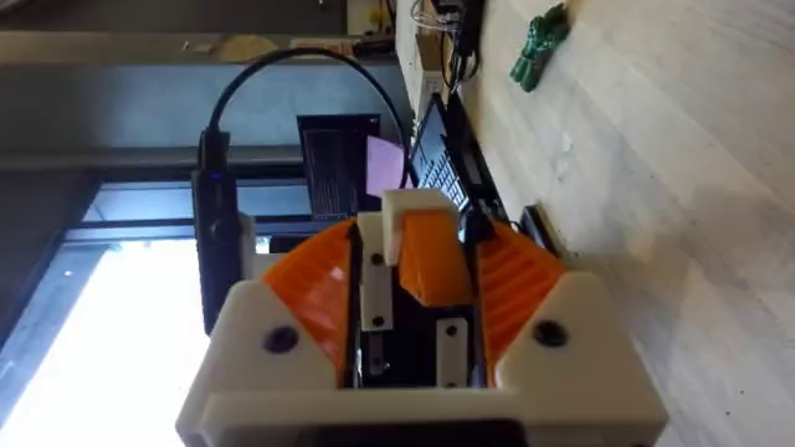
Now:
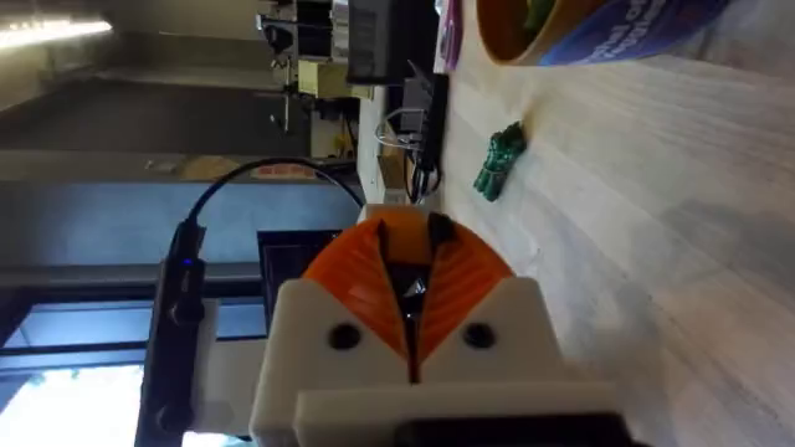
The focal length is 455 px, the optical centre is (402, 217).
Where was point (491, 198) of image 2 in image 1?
[527, 88]
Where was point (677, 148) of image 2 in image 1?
[728, 42]
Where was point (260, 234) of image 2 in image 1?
[299, 118]
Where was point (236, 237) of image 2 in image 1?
[277, 121]
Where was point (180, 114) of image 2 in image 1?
out of view
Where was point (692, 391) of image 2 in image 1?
[700, 289]
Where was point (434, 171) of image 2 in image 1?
[472, 56]
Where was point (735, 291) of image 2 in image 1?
[759, 198]
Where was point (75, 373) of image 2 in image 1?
[147, 243]
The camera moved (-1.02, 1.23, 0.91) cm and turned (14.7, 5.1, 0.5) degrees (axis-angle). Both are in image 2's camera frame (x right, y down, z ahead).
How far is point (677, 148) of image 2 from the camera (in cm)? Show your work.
Same point in image 1: (728, 42)
Lens distortion: small
With the camera's turn undone = (728, 42) rotated by (-14.7, -5.1, -0.5) degrees = (653, 170)
Shift in x = 653 - 677 = -24 px
Pixels from centre = 653 - 402 = 251 px
Depth = (focal length * move right - pixels from centre * move ahead) / shift = (455 * (-1.02) - 251 * 0.91) / (-24) = (-464.1 - 228.41) / (-24) = -692.51 / (-24) = 28.9 cm
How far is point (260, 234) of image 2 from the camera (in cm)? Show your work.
Same point in image 1: (299, 118)
Lens distortion: small
With the camera's turn undone = (299, 118) rotated by (-14.7, -5.1, -0.5) degrees = (258, 236)
Shift in x = 258 - 260 = -2 px, too small to triangulate
Depth by eye ~ 218.4 cm
